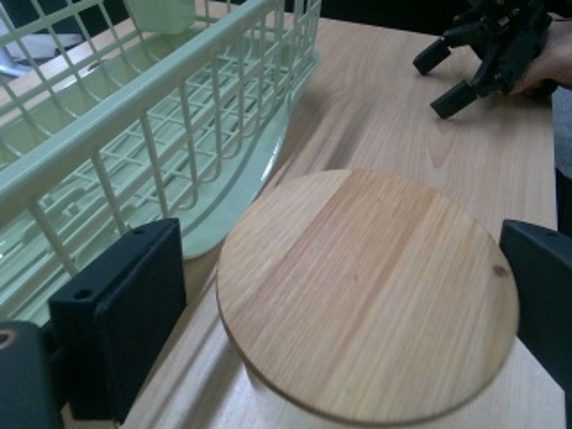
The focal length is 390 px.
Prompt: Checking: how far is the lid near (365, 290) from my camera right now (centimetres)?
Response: Along the camera's viewing axis, the lid near (365, 290) is 8.8 cm out.

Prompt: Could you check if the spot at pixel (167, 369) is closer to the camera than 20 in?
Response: Yes

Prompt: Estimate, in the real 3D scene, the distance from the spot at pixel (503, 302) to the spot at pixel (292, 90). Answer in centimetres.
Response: As the crow flies, the spot at pixel (503, 302) to the spot at pixel (292, 90) is 30.7 cm.

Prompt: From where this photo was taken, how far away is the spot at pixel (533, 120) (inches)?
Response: Relative to the camera, the spot at pixel (533, 120) sits at a depth of 15.4 in.

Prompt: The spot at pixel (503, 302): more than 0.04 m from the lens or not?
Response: Yes

